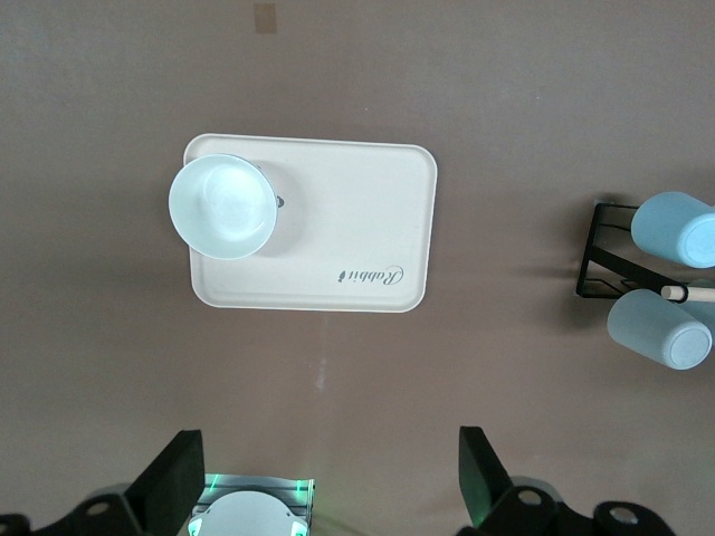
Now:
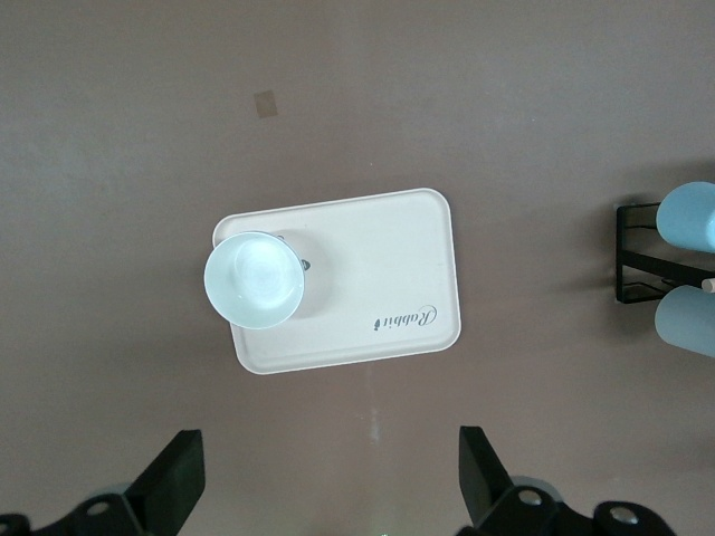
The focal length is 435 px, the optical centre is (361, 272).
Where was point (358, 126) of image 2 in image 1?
[360, 65]
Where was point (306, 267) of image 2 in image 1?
[280, 204]
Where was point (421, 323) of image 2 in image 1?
[386, 282]
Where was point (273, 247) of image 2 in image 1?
[248, 176]
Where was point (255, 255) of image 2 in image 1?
[227, 181]
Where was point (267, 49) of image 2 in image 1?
out of view
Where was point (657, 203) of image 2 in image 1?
[635, 207]
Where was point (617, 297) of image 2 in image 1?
[576, 290]
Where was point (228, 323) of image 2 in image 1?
[188, 248]
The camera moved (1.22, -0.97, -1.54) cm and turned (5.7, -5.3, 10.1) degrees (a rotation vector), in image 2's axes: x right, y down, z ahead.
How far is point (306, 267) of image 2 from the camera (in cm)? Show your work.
Same point in image 1: (280, 204)
Lens distortion: small
Without the rotation = (280, 204) rotated by (-5.7, 5.3, -10.1) degrees = (315, 260)
Parallax in x = 315 − 306 = 9 px, too small to triangulate
Estimated depth ≈ 57.2 cm
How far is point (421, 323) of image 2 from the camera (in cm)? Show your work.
Same point in image 1: (386, 282)
Lens distortion: small
Without the rotation = (386, 282) rotated by (-5.7, 5.3, -10.1) degrees = (432, 317)
Parallax in x = 432 − 421 = 11 px
Pixels from centre = 432 − 361 = 71 px
Depth = (focal length × move right − pixels from centre × move ahead) / parallax = (435 × 1.22 − 71 × (-1.54)) / 11 = (530.7 − (-109.34)) / 11 = 640.04 / 11 = 58.2 cm
